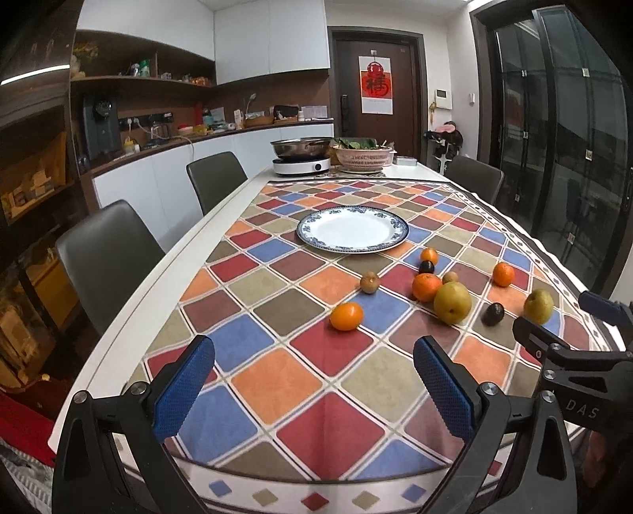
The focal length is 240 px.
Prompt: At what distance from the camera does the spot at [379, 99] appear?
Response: ~2.011 m

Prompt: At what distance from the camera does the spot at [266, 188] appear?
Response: ~0.812 m

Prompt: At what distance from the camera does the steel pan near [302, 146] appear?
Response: ~0.863 m

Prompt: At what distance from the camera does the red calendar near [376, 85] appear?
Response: ~1.921 m

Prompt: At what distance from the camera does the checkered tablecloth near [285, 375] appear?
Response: ~0.223 m

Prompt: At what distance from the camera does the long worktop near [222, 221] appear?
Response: ~0.584 m

